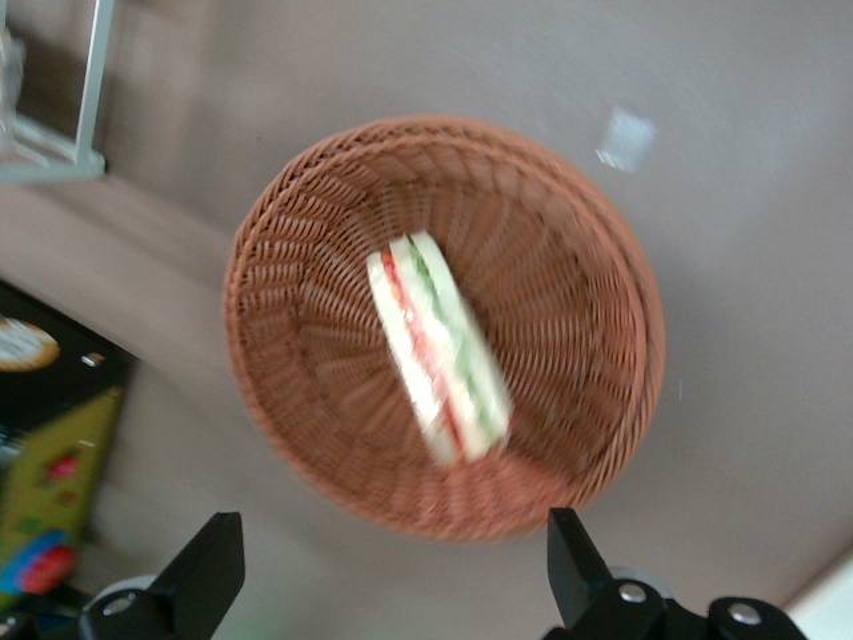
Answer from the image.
Q1. Do we move right or left to line up with the reddish-brown wicker basket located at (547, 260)? Answer in a sentence.
A1. I'm going with right.

Q2. What's the forward offset of the reddish-brown wicker basket from the fingertips along the tool axis? Tell me briefly.
A2. Roughly 0.190 m ahead of the tips.

Q3. Teleop check: in the wrist view, should I jog up or down to line up with the reddish-brown wicker basket, and how far? Answer in a sentence.
A3. Moving 0.065 m up aligns it.

